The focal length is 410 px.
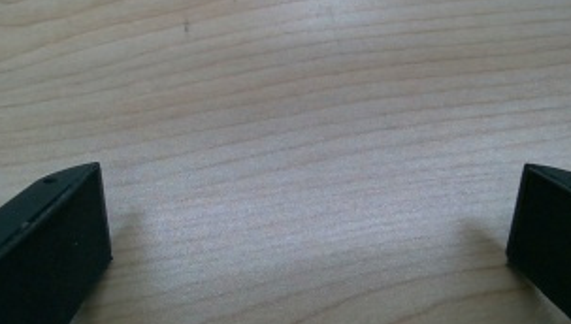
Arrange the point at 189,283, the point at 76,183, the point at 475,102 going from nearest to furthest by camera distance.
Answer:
1. the point at 76,183
2. the point at 189,283
3. the point at 475,102

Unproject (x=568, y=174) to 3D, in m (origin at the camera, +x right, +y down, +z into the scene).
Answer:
(0.053, 0.002, 0.078)

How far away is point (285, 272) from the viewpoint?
0.10 m

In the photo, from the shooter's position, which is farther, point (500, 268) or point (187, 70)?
point (187, 70)

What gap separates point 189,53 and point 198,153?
0.03m

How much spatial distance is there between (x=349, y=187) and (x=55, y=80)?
0.09 meters

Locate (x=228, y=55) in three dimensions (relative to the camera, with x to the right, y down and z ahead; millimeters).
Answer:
(-17, -32, 122)

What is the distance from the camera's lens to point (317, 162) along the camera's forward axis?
0.11 metres

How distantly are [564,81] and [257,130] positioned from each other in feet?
0.30

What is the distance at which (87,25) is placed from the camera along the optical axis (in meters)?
0.12

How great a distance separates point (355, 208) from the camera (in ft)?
0.34

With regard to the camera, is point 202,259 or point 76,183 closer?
point 76,183

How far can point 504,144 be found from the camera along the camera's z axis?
112 mm

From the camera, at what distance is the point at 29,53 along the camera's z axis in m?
0.12

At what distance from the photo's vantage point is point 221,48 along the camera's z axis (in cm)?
12.3

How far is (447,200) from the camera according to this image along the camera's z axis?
0.10 meters

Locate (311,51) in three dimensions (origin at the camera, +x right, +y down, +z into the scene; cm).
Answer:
(0.8, -3.3, 12.3)

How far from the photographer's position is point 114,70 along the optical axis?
118 millimetres

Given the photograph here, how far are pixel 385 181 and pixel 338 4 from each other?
0.06m

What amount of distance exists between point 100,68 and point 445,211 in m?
0.10

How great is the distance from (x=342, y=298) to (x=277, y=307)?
0.01 metres

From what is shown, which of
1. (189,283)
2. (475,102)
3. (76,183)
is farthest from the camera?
(475,102)

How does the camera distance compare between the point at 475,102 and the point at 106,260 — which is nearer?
the point at 106,260
